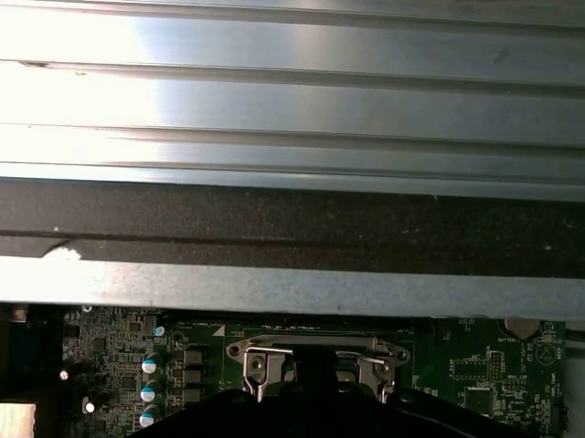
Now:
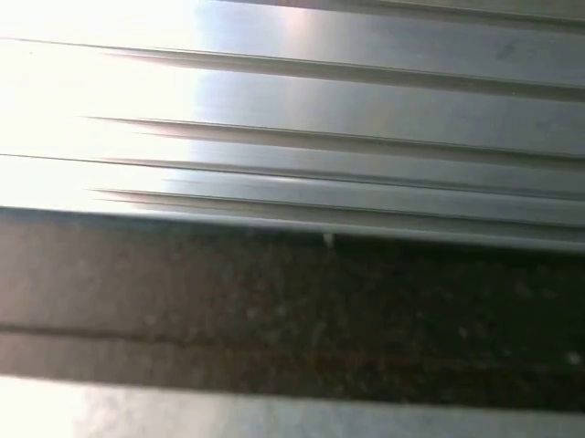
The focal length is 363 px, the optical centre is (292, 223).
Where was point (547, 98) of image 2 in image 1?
[538, 95]
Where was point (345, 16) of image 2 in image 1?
[360, 32]
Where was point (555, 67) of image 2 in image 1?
[544, 69]
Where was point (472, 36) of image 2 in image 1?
[470, 44]
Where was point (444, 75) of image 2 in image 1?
[448, 79]
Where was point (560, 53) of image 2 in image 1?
[548, 56]
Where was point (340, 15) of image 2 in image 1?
[355, 31]
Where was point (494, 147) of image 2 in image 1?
[494, 140]
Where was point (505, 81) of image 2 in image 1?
[501, 83]
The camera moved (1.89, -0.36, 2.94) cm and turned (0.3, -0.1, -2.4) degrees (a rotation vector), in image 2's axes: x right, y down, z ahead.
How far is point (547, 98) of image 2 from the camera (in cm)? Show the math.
Match in image 1: (538, 95)
Lens distortion: small
Without the rotation = (538, 95) rotated by (-0.3, 0.1, 2.4) degrees = (544, 107)
Parallax in y = 107 - 98 = 9 px, too small to triangulate
Depth by eye ≈ 20.2 cm
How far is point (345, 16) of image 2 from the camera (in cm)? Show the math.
Match in image 1: (360, 32)
Lens distortion: small
Without the rotation = (360, 32) rotated by (-0.3, 0.1, 2.4) degrees = (368, 37)
Parallax in x = 368 - 345 = 23 px
Pixels from centre = 368 - 292 = 76 px
Depth = (focal length × move right - pixels from centre × move ahead) / parallax = (363 × 1.89 - 76 × 2.94) / 23 = (686.07 - 223.44) / 23 = 462.63 / 23 = 20.1 cm
